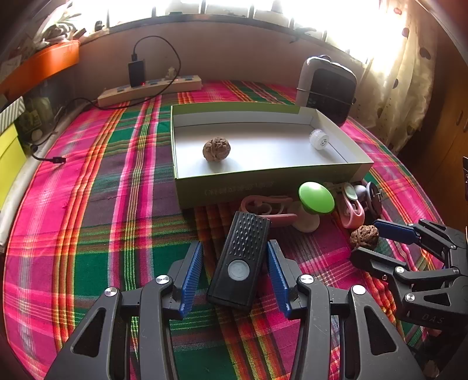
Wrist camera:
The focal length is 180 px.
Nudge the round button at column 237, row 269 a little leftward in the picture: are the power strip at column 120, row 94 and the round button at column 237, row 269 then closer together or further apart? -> closer together
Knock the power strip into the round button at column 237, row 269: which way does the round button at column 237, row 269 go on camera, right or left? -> right
